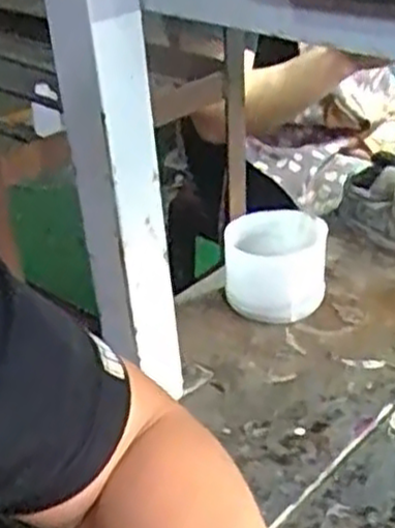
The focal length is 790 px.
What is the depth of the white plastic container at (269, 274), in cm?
70.9
